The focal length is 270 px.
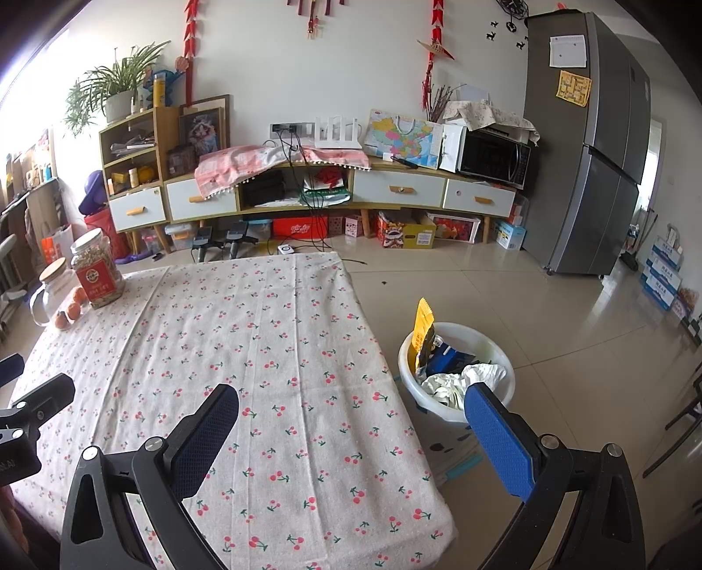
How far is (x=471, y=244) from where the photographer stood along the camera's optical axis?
4.834 feet

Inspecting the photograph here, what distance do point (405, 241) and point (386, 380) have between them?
3.583 feet

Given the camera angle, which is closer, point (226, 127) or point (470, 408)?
point (470, 408)

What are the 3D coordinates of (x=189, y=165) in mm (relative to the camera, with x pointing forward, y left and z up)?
(1067, 842, 739)

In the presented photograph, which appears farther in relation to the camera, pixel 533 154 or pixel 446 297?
pixel 533 154

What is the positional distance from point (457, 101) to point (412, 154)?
0.40 m

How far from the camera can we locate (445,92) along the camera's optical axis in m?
1.08

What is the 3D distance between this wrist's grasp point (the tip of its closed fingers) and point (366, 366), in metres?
0.23

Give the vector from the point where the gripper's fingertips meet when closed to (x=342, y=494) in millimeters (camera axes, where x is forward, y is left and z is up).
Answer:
(84, 10, -141)

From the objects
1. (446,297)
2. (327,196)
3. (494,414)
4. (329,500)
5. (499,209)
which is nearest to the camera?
(494,414)

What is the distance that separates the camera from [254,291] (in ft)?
1.50

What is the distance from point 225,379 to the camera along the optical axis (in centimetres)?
31.4

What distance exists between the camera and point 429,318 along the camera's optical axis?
0.34 metres

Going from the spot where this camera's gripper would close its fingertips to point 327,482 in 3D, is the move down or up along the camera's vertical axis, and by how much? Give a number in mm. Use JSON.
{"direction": "down", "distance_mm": 133}

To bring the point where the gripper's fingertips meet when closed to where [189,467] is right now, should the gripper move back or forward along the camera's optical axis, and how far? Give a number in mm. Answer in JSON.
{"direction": "back", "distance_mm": 68}

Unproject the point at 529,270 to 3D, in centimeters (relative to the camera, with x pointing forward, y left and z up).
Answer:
(130.1, -101.6, 21.8)

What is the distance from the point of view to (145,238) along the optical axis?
116.6 cm

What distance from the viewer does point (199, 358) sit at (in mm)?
334

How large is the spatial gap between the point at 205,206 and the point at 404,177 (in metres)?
0.97

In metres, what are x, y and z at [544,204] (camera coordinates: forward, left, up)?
(1.221, -1.137, 0.619)

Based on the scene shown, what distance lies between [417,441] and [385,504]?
81 mm

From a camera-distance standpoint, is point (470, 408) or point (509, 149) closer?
point (470, 408)

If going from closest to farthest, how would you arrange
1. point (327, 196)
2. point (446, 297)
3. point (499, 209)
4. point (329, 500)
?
point (329, 500) → point (446, 297) → point (327, 196) → point (499, 209)

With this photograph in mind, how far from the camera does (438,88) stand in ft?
3.48

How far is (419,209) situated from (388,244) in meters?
0.36

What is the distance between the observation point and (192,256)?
1.08 meters

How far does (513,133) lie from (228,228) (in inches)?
63.55
